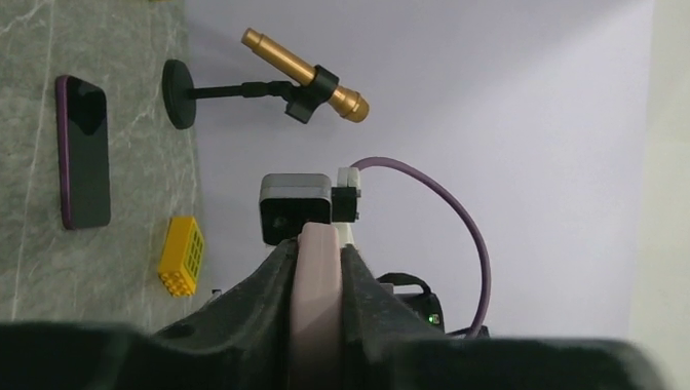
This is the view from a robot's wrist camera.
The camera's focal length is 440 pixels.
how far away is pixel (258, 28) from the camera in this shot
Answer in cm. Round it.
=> 82
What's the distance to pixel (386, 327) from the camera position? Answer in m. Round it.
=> 0.08
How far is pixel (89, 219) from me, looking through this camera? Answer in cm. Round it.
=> 43
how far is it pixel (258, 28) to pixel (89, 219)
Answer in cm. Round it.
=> 52
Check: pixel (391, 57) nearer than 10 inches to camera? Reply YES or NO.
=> NO
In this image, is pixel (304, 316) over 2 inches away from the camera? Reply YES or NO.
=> YES
